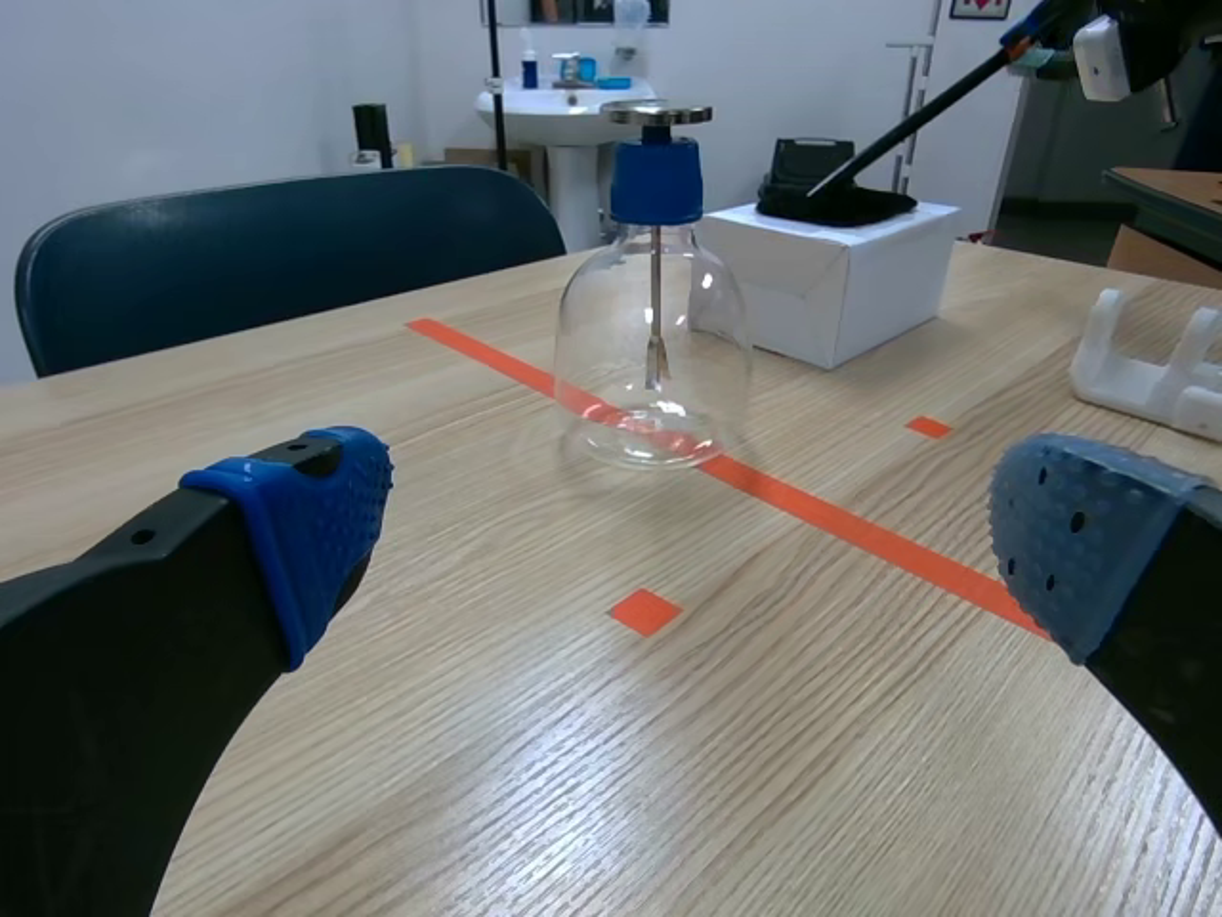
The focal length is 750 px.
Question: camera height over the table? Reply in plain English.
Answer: The camera is at 18.0 centimeters.

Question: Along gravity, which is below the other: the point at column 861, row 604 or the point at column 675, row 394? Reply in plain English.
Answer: It's the point at column 861, row 604.

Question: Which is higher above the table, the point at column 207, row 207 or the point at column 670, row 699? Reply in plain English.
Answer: It's the point at column 207, row 207.

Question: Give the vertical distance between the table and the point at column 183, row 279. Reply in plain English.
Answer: Its height is 1.7 centimeters.

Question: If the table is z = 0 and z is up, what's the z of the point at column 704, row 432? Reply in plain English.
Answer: It's 2.4 centimeters up.

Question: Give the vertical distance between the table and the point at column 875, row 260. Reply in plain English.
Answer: Its height is 6.3 centimeters.

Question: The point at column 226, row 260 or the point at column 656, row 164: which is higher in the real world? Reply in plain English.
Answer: The point at column 656, row 164 is higher.

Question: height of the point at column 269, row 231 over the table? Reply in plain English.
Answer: It's 4.0 centimeters up.

